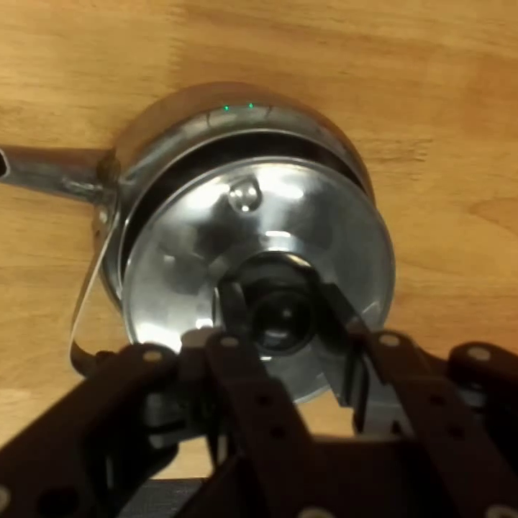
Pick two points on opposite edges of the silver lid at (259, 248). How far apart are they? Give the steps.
True size ≈ 8.8 cm
Opposite edges: (127, 264), (387, 234)
Size in the image = √((387 − 127)² + (264 − 234)²) = 262 px
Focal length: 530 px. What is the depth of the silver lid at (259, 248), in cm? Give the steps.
Depth = focal length × true size ÷ size in the image = 530 × 8.8 ÷ 262 = 17.8 cm
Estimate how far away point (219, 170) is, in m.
0.162
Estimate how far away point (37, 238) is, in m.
0.254
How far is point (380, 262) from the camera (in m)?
0.181
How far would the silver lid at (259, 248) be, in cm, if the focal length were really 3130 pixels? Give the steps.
Depth = focal length × true size ÷ size in the image = 3130 × 8.8 ÷ 262 = 105.1 cm
